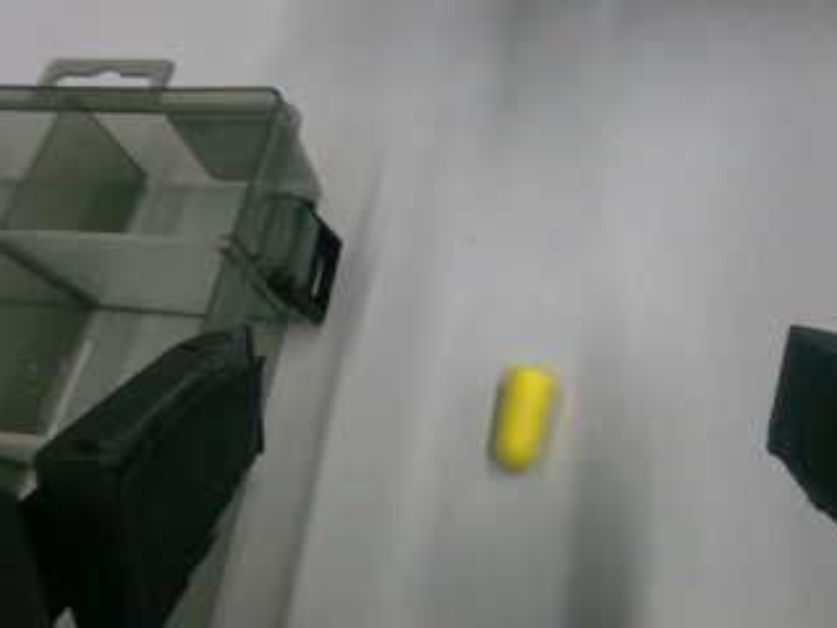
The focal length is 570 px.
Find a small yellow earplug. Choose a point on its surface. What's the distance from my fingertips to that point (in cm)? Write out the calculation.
Where the fingertips would meet: at (514, 351), depth ~ 11.4 cm
Small yellow earplug: at (529, 385), depth ~ 14.4 cm
Ahead = object depth - fingertip depth = 14.4 - 11.4 = 3.0 cm
Right of the fingertips ~ 0.7 cm
Down from the fingertips ~ 1.1 cm
Total distance = sqrt(ahead**2 + right**2 + down**2) = sqrt(3.0**2 + 0.7**2 + 1.1**2) = 3.3 cm
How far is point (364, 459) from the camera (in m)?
0.151
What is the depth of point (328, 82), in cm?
20.9
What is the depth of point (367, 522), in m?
0.145
